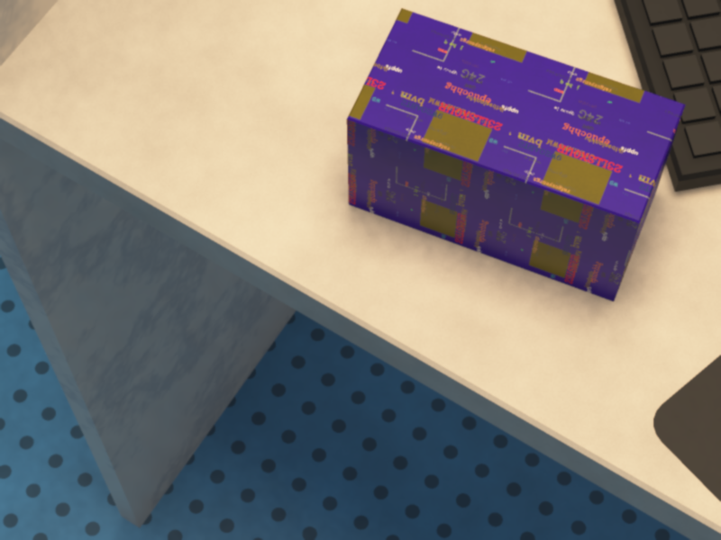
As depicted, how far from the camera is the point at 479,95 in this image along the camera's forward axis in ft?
2.244

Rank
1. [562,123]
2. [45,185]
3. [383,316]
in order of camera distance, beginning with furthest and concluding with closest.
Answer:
[45,185]
[383,316]
[562,123]

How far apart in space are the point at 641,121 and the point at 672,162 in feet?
0.240

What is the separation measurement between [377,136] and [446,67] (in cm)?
4.4

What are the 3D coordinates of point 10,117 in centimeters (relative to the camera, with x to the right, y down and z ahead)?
(-17.0, -7.4, 77.2)

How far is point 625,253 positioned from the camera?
684 mm

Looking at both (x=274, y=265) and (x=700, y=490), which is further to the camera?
(x=274, y=265)

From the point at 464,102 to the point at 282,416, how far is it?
2.575 ft

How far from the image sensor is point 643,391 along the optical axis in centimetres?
70.8

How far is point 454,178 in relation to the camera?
2.254ft

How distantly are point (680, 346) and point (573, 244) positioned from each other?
7.2cm

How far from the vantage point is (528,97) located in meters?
0.684

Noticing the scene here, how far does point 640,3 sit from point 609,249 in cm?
15.9

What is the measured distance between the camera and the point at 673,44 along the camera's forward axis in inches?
30.24

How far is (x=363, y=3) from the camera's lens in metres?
0.801

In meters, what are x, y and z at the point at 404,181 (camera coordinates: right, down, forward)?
(0.019, -0.039, 0.707)

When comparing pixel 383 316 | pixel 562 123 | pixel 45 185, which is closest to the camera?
pixel 562 123

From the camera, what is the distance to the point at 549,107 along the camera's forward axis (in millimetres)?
681

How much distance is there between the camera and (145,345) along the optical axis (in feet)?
3.831

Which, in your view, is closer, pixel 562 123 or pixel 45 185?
pixel 562 123

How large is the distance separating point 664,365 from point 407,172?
5.70 inches

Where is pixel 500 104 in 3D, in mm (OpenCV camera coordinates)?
(60, -71, 682)
